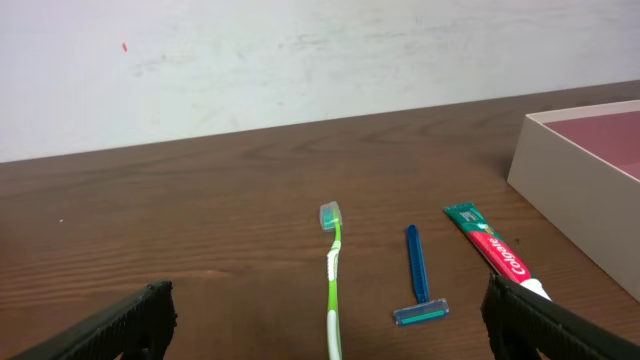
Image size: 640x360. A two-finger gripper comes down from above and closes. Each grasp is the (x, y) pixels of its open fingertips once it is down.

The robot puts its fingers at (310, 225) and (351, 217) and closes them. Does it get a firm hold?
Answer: Yes

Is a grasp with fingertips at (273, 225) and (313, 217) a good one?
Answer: No

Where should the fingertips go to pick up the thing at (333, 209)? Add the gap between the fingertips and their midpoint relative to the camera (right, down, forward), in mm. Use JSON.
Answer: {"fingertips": [[312, 221], [350, 216]], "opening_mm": 44, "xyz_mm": [10, 44, 376]}

